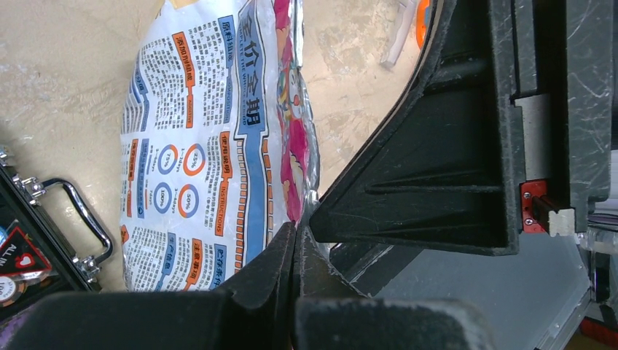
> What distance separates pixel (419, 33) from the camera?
Approx. 0.562 meters.
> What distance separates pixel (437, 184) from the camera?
Approx. 0.112 meters.
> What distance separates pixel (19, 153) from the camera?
Approx. 0.327 meters.
